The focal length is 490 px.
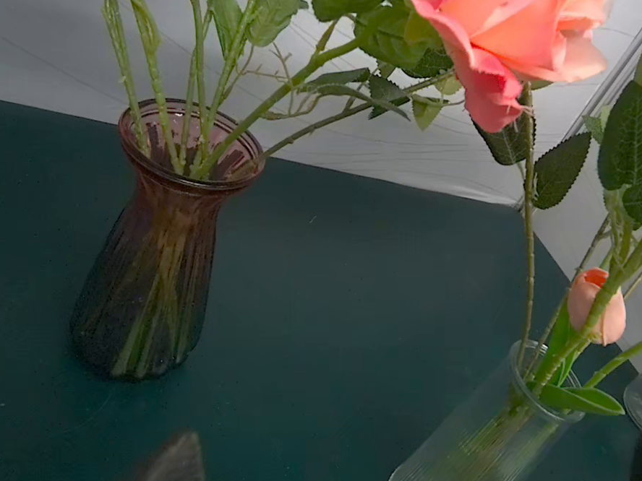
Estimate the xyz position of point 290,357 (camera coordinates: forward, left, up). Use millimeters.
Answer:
(541, 25, -113)

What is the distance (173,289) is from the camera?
424 mm

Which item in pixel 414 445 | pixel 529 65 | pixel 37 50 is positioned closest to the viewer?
pixel 529 65

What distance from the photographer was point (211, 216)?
1.294 ft

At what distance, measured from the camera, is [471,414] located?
0.397m

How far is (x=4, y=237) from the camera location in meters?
0.526

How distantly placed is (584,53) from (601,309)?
0.530 feet

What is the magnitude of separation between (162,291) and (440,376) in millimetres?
344

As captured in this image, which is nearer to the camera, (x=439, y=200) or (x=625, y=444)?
(x=625, y=444)

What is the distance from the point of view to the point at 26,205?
0.558m

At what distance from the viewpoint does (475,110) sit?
17.4cm

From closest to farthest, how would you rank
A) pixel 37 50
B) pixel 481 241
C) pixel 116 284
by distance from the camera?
pixel 116 284 → pixel 37 50 → pixel 481 241

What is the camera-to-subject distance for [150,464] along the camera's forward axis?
0.303 feet

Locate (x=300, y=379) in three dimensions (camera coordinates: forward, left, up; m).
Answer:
(0.526, 0.015, -0.130)

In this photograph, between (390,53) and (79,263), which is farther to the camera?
(79,263)

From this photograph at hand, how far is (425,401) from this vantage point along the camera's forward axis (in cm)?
56.2

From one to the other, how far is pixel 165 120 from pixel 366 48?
7.50 inches

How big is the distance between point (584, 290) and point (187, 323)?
12.75 inches

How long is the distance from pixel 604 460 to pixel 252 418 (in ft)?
1.487

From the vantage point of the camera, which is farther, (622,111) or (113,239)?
(113,239)

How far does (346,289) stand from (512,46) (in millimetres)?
517

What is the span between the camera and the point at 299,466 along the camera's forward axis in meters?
0.466

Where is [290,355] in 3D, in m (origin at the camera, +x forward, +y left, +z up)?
(0.542, 0.026, -0.111)
